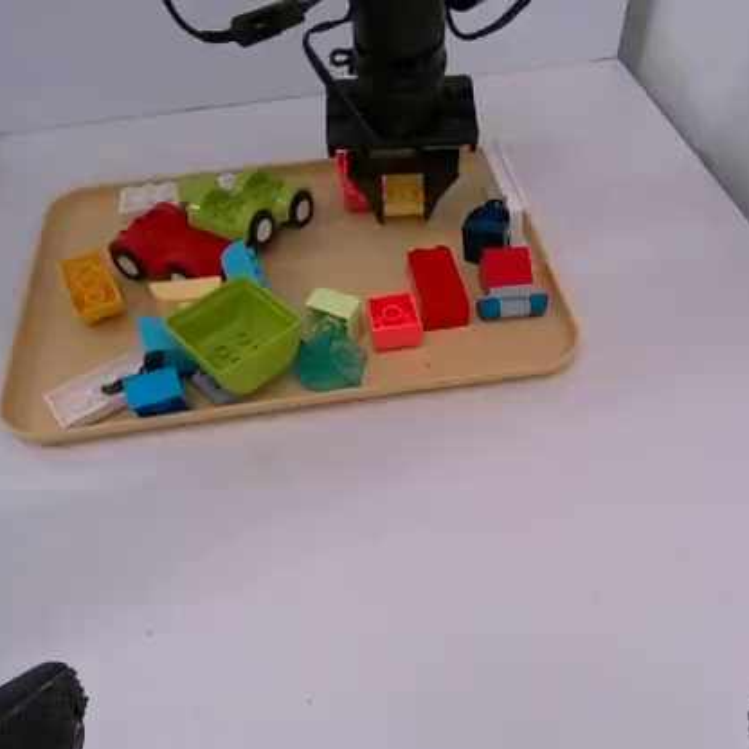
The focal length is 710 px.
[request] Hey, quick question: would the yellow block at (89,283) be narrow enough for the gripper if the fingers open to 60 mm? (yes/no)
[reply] yes
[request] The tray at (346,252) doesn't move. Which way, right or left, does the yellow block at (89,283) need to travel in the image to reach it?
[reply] right
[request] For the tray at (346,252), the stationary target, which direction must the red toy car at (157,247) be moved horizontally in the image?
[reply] right
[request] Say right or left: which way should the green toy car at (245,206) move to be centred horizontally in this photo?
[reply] right
